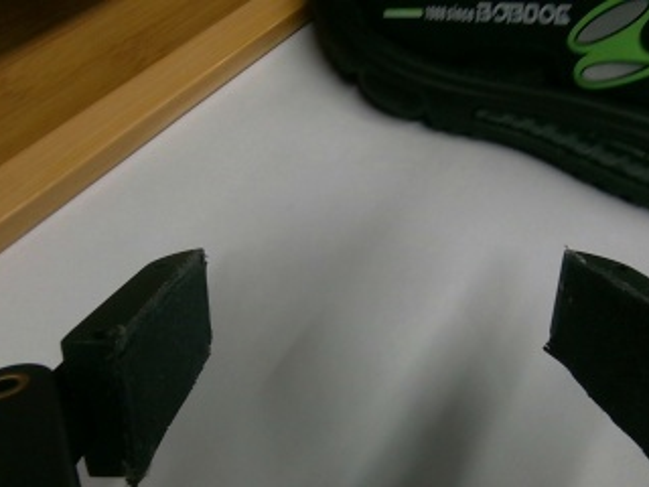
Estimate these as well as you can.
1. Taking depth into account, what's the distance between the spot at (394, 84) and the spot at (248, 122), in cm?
roughly 5.7cm
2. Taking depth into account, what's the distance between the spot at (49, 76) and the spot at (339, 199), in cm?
roughly 12.5cm
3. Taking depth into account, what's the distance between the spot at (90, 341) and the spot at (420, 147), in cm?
roughly 13.1cm
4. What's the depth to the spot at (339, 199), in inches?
roughly 5.9in
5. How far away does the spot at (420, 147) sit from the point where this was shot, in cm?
roughly 16.3cm
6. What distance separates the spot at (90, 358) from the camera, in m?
roughly 0.062m
